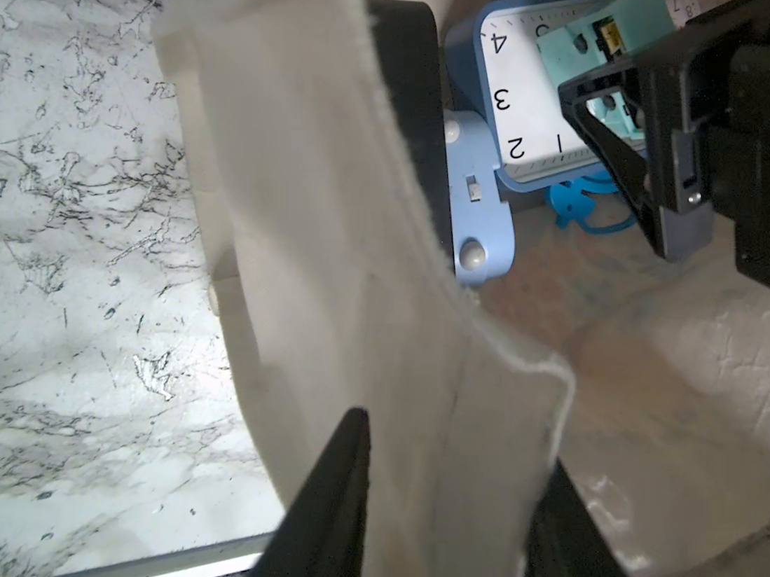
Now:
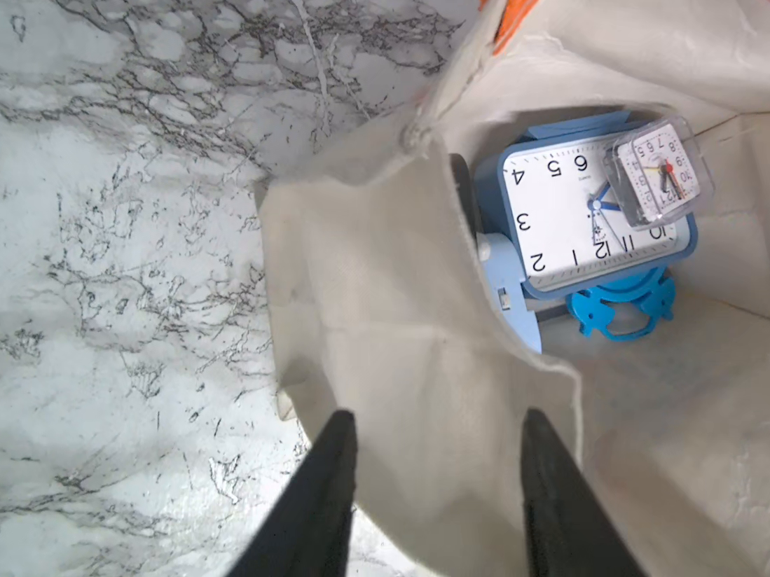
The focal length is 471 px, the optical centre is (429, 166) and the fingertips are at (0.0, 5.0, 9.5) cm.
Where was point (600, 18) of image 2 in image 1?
out of view
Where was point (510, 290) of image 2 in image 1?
[481, 178]
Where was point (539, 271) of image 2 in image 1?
[517, 158]
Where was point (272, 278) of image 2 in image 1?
[194, 158]
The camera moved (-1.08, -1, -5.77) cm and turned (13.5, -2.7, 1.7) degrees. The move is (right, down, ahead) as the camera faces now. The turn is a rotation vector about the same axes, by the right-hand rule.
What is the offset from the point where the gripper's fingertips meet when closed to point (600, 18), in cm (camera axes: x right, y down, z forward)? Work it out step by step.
In image 1: out of view, so can't triangulate
Depth ~ 25.4 cm
Right of the camera ~ 9.2 cm
Down from the camera ~ -7.5 cm
From the fingertips = (right, down, depth) - fingertips = (9.2, -7.5, 25.4) - (0.0, 5.0, 9.5) = (9.2, -12.5, 15.9) cm
Between the fingers? no
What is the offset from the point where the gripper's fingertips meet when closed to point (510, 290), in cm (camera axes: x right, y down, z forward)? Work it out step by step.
In image 1: (481, 178)
Lens distortion: small
With the camera's turn undone = (481, 178) rotated by (-13.5, 2.7, -1.7) degrees = (508, 290)
Disparity in x = 508 - 510 = -2 px, too small to triangulate
Depth ~ 27.4 cm
Right of the camera ~ 4.7 cm
Down from the camera ~ 6.8 cm
From the fingertips = (right, down, depth) - fingertips = (4.7, 6.8, 27.4) - (0.0, 5.0, 9.5) = (4.7, 1.8, 17.9) cm
Between the fingers? no
